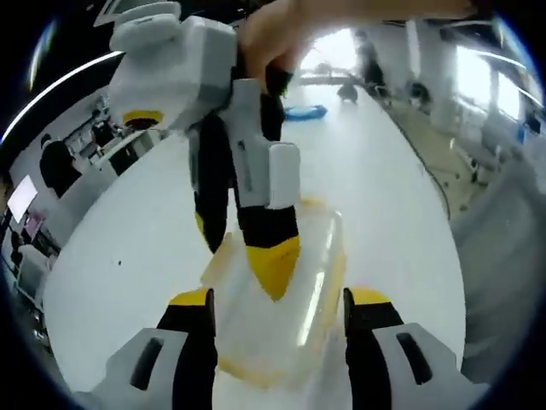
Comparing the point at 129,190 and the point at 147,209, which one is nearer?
the point at 147,209

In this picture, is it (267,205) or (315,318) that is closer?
(267,205)

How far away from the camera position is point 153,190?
0.439 m

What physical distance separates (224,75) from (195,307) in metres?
0.116

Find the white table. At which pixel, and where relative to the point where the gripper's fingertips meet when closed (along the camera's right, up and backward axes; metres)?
(129, 248), offset (-0.320, -0.043, -0.159)

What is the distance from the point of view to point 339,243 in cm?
23.1

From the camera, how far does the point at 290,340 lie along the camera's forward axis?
0.153 m

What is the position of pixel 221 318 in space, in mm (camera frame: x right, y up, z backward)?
(-69, -136, -180)

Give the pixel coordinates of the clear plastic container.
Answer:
(271, 333)

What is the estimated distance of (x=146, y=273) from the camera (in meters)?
0.234

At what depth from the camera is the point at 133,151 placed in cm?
246.1

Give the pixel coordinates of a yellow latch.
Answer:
(243, 371)

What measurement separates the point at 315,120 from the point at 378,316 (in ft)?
2.196

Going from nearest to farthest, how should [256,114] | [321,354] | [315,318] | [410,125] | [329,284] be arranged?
[256,114]
[321,354]
[315,318]
[329,284]
[410,125]

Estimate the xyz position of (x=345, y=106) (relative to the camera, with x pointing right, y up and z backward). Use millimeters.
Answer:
(323, 478, -744)

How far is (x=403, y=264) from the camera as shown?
18.8cm

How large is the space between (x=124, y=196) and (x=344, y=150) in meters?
0.725

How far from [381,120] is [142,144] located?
11.164ft

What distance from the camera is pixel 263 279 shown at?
0.355ft

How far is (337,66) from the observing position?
2895mm
